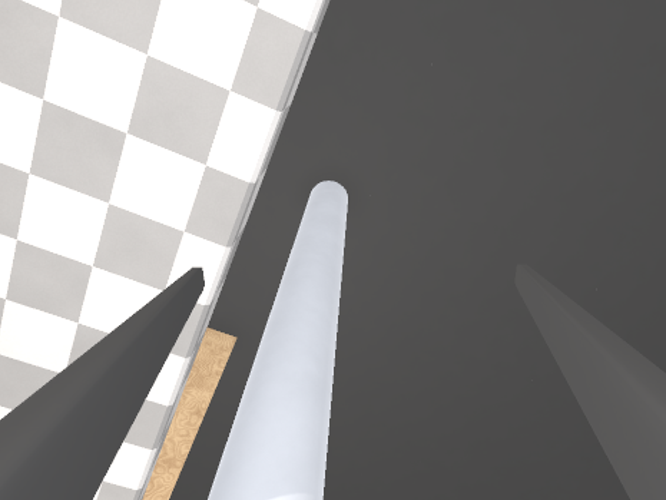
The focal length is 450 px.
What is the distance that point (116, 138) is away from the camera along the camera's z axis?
181 mm

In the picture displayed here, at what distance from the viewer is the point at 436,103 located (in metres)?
0.941

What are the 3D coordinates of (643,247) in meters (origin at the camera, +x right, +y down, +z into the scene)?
(0.784, -0.012, 1.056)

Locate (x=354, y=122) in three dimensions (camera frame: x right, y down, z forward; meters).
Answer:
(0.052, -0.290, 0.971)

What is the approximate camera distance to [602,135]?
3.098ft

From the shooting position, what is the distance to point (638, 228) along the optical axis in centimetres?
103.6

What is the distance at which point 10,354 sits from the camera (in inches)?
9.09

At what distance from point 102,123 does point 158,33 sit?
4.3cm

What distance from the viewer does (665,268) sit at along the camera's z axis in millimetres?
1078

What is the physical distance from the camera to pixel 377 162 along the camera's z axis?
39.66 inches

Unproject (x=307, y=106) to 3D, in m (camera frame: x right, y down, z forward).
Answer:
(-0.053, -0.321, 0.963)

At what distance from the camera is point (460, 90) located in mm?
925

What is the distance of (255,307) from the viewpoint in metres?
1.197
